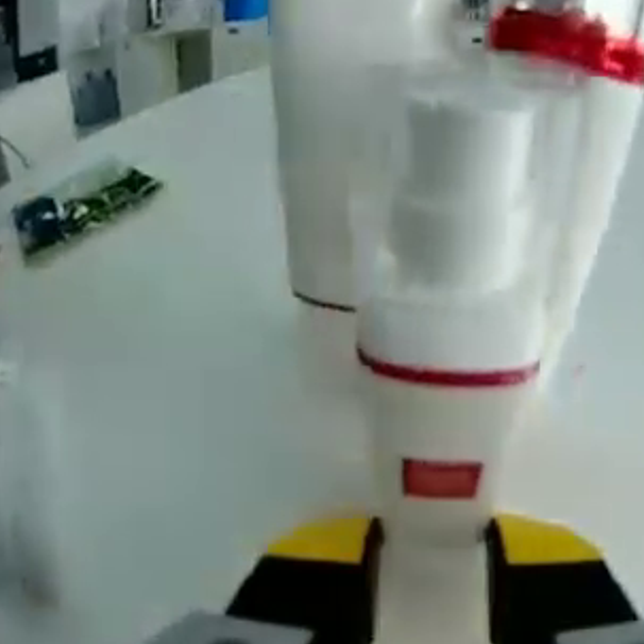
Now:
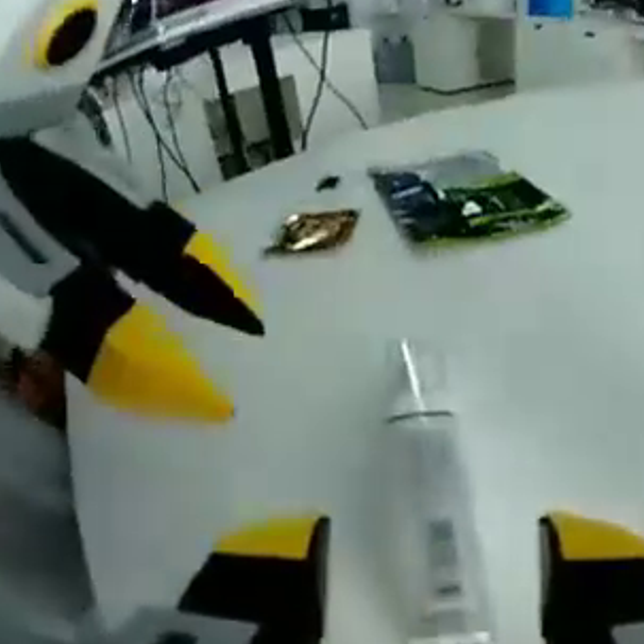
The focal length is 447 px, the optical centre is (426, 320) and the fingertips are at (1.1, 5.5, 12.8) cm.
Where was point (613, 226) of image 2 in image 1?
[206, 182]
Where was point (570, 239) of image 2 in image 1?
[164, 208]
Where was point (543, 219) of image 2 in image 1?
[140, 200]
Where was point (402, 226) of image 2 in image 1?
[24, 248]
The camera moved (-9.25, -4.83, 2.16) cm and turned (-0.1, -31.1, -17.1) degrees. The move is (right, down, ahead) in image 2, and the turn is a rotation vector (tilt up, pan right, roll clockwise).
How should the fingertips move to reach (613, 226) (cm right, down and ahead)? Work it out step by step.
Match in image 1: (206, 182)
Lens distortion: too large to triangulate
Depth: about 30.2 cm
Right of the camera: about 13.7 cm
Down from the camera: about -6.9 cm
From the fingertips = (right, down, depth) - fingertips = (13.7, -6.9, 30.2) - (1.1, 5.5, 12.8) = (12.6, -12.4, 17.4) cm
Between the fingers? no
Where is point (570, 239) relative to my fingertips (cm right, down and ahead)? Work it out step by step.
Match in image 1: (164, 208)
Lens distortion: too large to triangulate
Depth: about 29.3 cm
Right of the camera: about 10.0 cm
Down from the camera: about -5.6 cm
From the fingertips = (right, down, depth) - fingertips = (10.0, -5.6, 29.3) - (1.1, 5.5, 12.8) = (8.9, -11.1, 16.5) cm
Between the fingers? no
